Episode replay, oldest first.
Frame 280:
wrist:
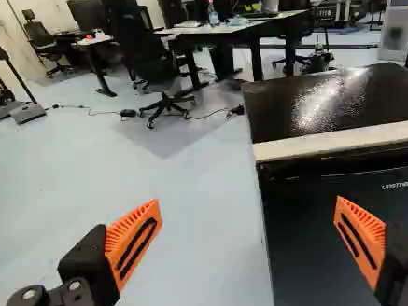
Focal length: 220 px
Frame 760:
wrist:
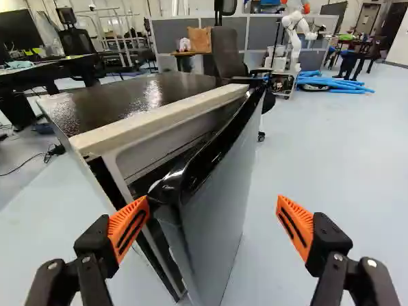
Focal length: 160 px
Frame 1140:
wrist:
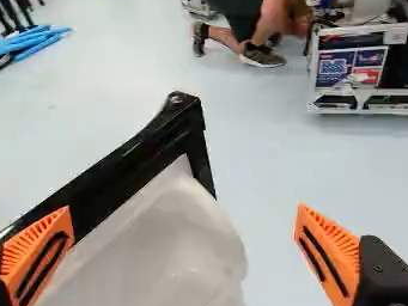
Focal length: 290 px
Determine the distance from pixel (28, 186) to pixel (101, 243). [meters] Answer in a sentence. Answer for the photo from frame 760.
They're about 1.89 metres apart.
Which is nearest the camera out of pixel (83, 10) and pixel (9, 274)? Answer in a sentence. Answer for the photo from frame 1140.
The nearer one is pixel (9, 274).
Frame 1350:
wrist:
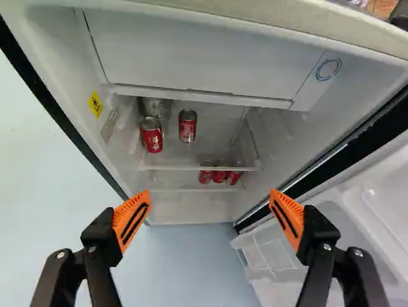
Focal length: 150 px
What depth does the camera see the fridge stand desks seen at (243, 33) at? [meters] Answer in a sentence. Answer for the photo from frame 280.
I'd estimate 1.78 metres.
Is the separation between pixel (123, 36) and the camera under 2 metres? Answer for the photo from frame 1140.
No
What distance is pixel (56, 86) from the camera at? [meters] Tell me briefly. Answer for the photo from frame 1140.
About 2.30 metres.
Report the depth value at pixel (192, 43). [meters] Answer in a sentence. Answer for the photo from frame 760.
I'd estimate 2.59 metres.
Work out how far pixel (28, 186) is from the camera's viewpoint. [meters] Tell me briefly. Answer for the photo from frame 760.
Somewhere near 1.38 metres.
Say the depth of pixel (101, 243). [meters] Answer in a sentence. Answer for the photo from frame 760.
I'd say 0.11 metres.
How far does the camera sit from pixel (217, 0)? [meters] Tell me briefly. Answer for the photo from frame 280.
2.19 metres.
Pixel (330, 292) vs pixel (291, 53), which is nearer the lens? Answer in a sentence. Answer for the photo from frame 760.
The nearer one is pixel (330, 292).
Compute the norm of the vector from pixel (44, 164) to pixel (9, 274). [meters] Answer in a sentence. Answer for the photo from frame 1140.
It comes to 1.64 metres.
